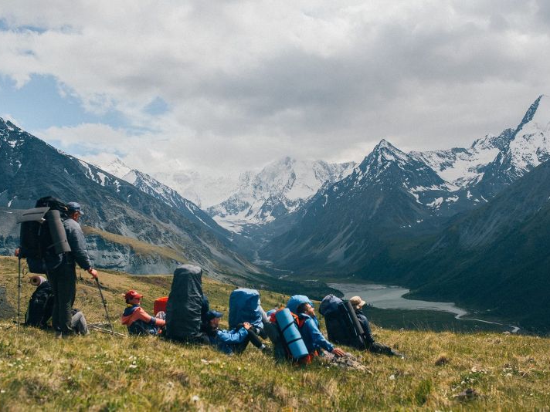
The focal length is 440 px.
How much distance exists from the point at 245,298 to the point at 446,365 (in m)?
6.73

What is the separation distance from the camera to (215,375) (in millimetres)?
9399

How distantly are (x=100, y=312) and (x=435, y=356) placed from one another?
5240 cm

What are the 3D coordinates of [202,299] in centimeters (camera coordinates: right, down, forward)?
(-235, 304, 1422)

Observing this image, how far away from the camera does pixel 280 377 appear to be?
32.7 ft

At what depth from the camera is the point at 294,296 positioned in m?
15.0

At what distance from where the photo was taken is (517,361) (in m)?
14.0

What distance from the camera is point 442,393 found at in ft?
30.9

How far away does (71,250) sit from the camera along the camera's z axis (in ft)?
42.0

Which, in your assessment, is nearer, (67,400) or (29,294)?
(67,400)

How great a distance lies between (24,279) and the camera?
70.0 meters

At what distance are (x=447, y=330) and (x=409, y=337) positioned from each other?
6.16 metres

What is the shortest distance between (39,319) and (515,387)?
14178mm

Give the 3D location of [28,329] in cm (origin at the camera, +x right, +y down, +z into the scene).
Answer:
(-765, 383, 1380)

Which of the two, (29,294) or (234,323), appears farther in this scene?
(29,294)

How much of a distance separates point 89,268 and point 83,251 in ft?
1.72

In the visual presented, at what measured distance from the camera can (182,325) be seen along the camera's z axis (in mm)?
13727

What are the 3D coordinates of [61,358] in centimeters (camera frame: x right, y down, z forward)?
(-457, 327, 952)

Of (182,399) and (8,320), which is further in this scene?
(8,320)

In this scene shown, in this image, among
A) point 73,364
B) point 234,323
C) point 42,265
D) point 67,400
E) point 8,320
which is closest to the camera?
point 67,400

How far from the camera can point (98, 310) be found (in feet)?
196

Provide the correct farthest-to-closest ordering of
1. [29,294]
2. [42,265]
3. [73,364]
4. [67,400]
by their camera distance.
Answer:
[29,294]
[42,265]
[73,364]
[67,400]

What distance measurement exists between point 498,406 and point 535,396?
165 cm
